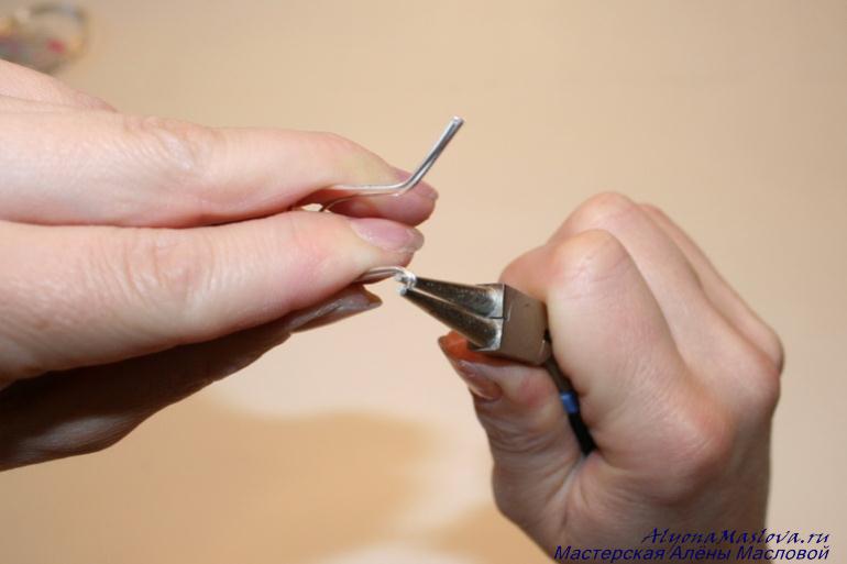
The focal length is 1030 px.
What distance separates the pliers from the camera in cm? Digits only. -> 19.9
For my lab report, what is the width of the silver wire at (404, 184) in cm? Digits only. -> 0.2
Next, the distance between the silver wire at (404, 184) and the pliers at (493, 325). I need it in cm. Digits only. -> 3.3
